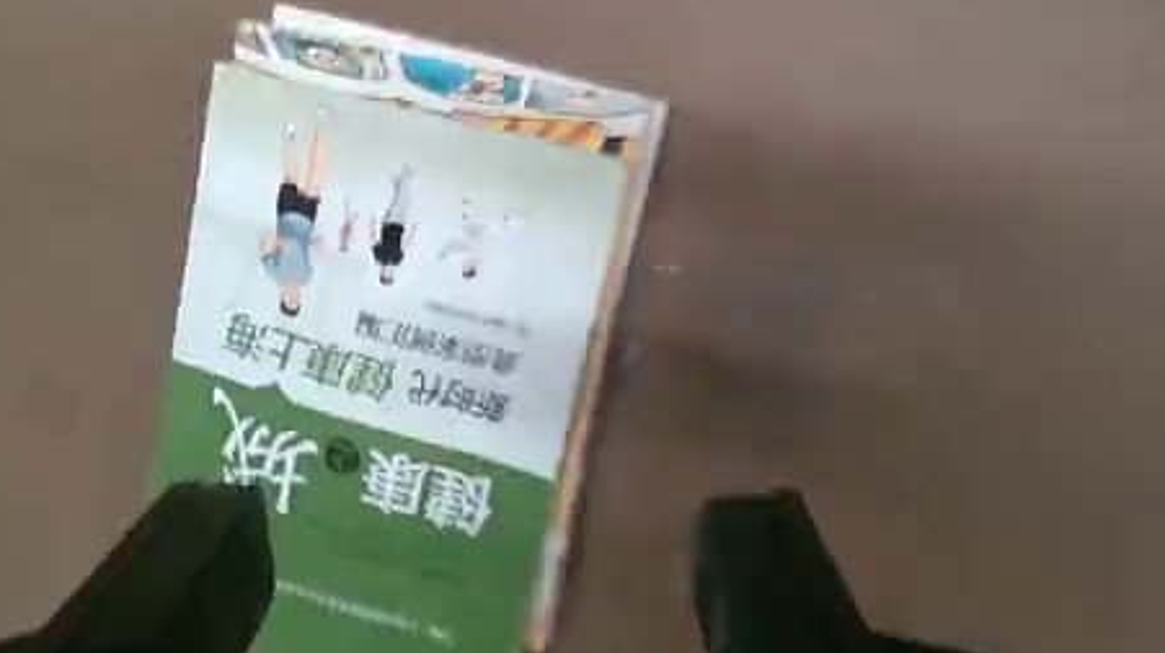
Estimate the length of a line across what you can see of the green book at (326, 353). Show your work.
Real span: about 18.2 cm
Edges: (175, 320), (589, 411)
Apparent span = sqrt((589 - 175)^2 + (411 - 320)^2) = 424 px
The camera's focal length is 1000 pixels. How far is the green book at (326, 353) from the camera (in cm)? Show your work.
Depth = focal length * real span / apparent span = 1000 * 18.2 / 424 = 42.9 cm
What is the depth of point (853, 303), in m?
0.39
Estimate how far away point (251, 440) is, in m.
0.43
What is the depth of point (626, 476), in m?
0.42
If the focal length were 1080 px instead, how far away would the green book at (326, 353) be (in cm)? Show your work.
Depth = focal length * real span / apparent span = 1080 * 18.2 / 424 = 46.4 cm
